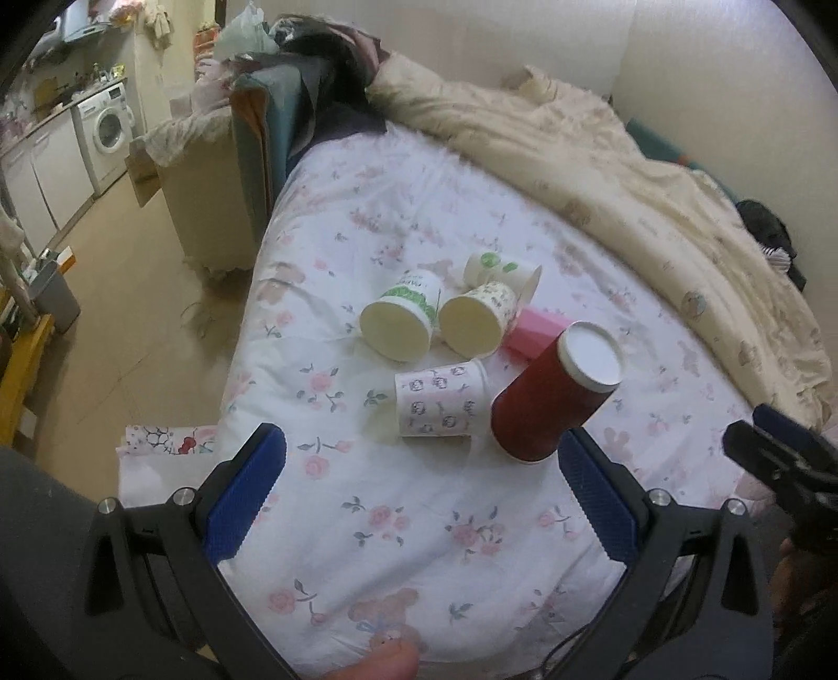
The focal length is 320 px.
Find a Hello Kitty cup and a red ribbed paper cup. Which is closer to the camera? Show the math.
Hello Kitty cup: at (446, 400), depth ~ 24.6 cm
Red ribbed paper cup: at (571, 378), depth ~ 20.6 cm
Depths: 20.6 < 24.6
Closer to the camera: red ribbed paper cup
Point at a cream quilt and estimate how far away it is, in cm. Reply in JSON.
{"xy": [545, 135], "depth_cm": 73.5}
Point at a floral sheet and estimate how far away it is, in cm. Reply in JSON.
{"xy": [464, 551], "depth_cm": 21.5}
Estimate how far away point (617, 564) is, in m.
0.205
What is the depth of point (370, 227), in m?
0.457
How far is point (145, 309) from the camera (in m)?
0.844
